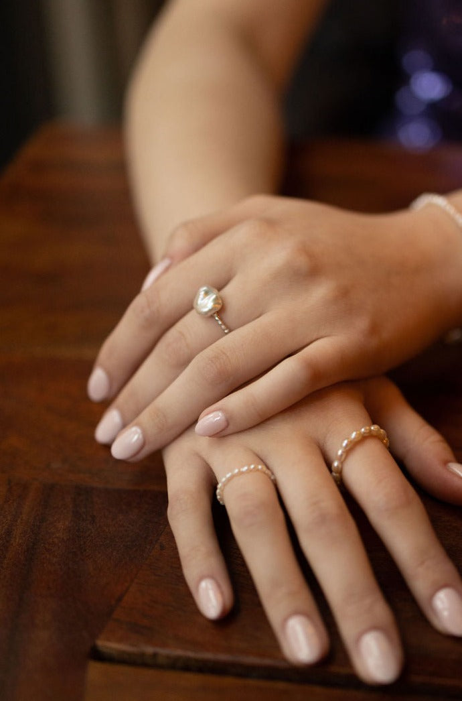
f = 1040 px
The maximum extent of the gold pearl beaded ring @ [353, 441] is roughly 2.0 cm.
Measured in 3D, the distance from the silver ring band @ [210, 305] to the gold pearl beaded ring @ [353, 441] is 6.6 cm.
